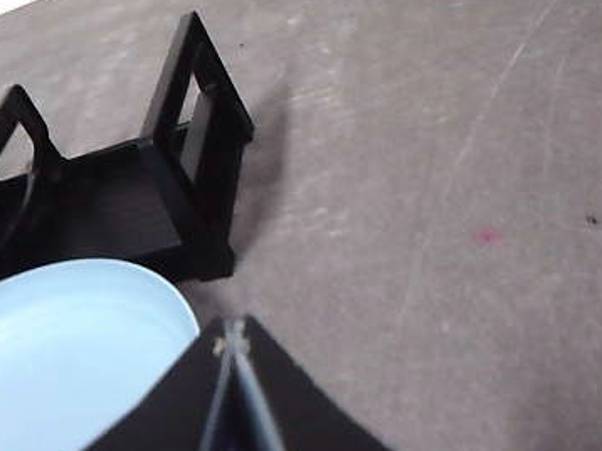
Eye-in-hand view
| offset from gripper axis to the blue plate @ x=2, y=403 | Left: 10 centimetres and down: 13 centimetres. |
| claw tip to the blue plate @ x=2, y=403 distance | 23 centimetres. |
